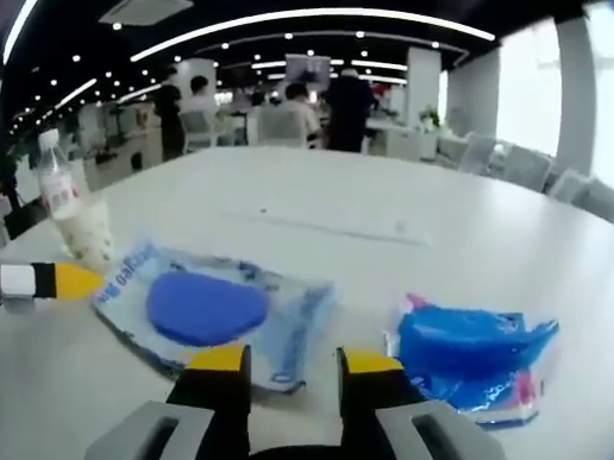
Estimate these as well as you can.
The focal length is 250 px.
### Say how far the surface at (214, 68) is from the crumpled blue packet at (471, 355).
632.1 cm.

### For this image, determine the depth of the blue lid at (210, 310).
17.5 cm.

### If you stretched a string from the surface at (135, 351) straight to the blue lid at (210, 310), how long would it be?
7.1 cm.

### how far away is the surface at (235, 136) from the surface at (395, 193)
310.1 cm.

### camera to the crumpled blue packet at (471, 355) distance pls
11.9 cm.

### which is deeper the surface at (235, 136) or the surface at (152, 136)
The surface at (152, 136).

